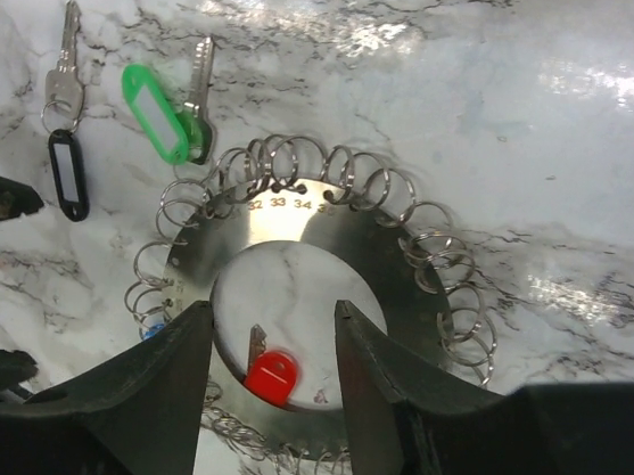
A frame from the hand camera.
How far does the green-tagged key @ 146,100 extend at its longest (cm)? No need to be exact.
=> 5 centimetres
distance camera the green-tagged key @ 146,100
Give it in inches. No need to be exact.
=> 8 inches
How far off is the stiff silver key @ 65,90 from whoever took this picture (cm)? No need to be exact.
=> 22 centimetres
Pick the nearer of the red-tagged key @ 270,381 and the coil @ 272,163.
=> The coil
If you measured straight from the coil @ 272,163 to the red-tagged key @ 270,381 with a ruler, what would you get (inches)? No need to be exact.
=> 4 inches
